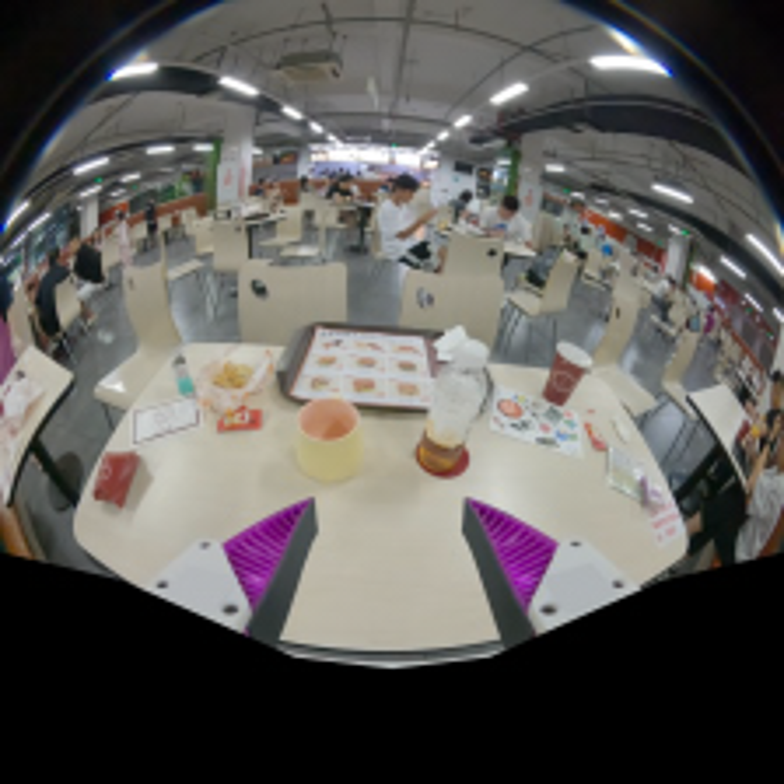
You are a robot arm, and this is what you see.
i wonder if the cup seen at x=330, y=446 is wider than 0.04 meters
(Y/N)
Y

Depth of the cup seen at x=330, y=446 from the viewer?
37.8 centimeters

